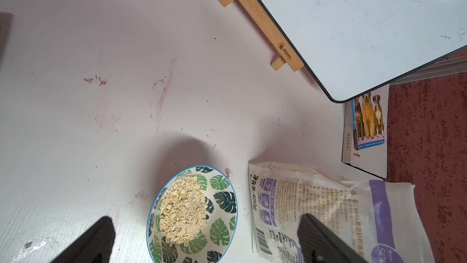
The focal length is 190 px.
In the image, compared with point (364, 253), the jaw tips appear higher.
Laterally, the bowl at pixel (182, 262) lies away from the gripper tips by 2.9 cm left.
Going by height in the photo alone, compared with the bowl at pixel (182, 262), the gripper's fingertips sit higher.
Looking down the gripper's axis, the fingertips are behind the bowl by 7.3 cm.
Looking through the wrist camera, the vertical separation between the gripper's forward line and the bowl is 17.1 cm down.
